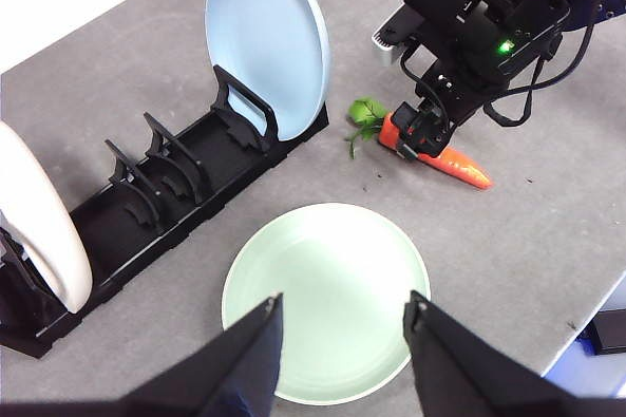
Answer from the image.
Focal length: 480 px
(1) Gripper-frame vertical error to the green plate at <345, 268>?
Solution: 157 mm down
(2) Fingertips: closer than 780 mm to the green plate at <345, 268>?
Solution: Yes
